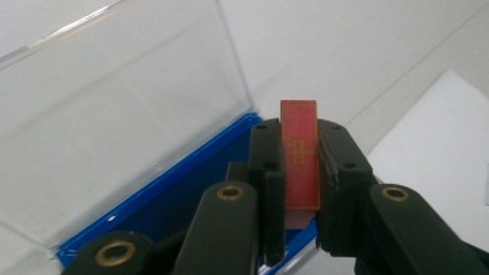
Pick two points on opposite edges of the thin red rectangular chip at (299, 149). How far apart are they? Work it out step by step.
Actual size ≈ 4.3 cm
Edge pixels: (298, 100), (303, 226)
Size in the image = sqrt((303 - 298)^2 + (226 - 100)^2) = 126 px
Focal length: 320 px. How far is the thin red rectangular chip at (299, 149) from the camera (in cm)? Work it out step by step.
Distance = focal length * actual size / size in the image = 320 * 4.3 / 126 = 10.9 cm
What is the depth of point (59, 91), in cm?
21.5
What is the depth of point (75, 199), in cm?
18.8
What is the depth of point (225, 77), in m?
0.225
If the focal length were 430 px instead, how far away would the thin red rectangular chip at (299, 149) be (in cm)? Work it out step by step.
Distance = focal length * actual size / size in the image = 430 * 4.3 / 126 = 14.7 cm
